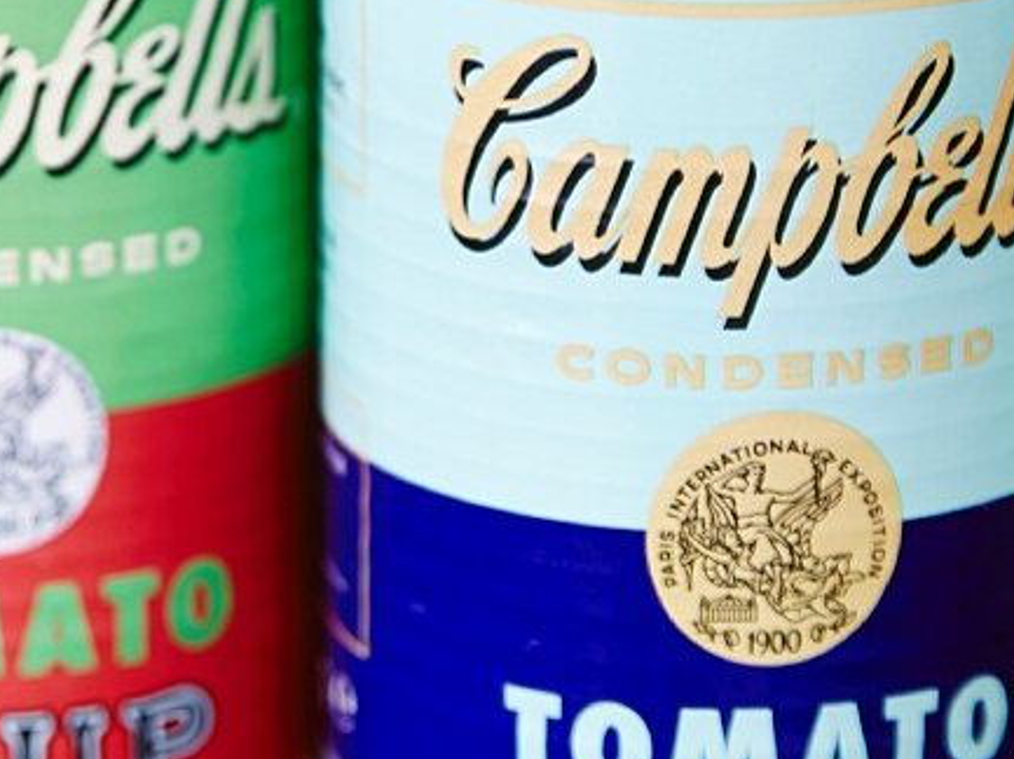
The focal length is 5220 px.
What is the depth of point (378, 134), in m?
0.437
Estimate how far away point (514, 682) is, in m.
0.437
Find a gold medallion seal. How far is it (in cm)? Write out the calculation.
Pixel: (773, 537)
Opposite edges: (684, 633), (865, 436)
Size in pixels = sqrt((865 - 684)^2 + (633 - 436)^2) = 268 px
Actual size ≈ 2.2 cm
Depth = focal length * actual size / size in pixels = 5220 * 2.2 / 268 = 42.9 cm
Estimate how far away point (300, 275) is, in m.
0.464
